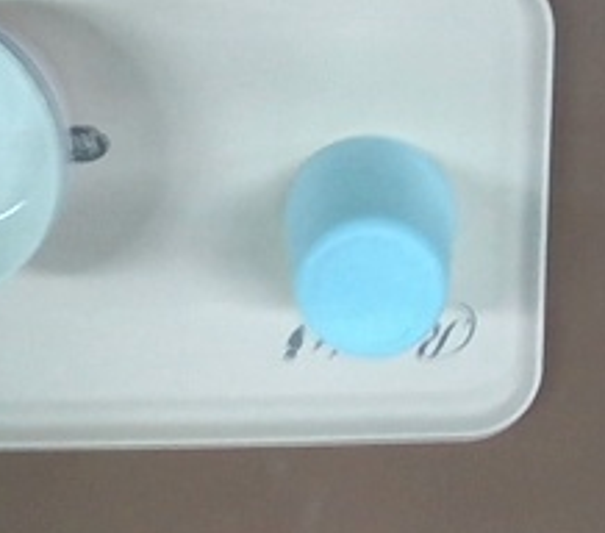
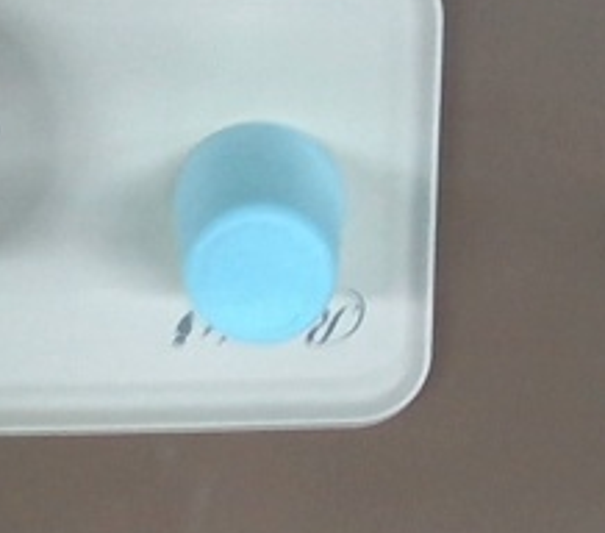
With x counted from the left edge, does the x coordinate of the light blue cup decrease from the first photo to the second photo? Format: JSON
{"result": "yes"}
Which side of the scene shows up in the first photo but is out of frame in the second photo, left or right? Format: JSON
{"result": "left"}
